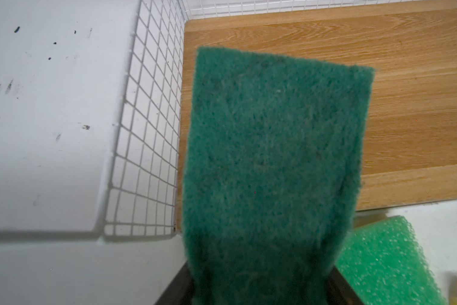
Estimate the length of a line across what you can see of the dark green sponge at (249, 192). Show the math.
True size ≈ 6.6 cm
Edges: (182, 184), (355, 206)
Size in the image = sqrt((355 - 182)^2 + (206 - 184)^2) = 174 px
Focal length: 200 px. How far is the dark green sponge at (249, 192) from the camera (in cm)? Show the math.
Depth = focal length * true size / size in the image = 200 * 6.6 / 174 = 7.6 cm
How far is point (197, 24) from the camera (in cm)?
20.8
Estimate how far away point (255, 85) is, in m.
0.08
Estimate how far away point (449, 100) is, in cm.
17.3
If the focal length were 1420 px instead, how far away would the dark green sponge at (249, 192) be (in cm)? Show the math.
Depth = focal length * true size / size in the image = 1420 * 6.6 / 174 = 53.9 cm
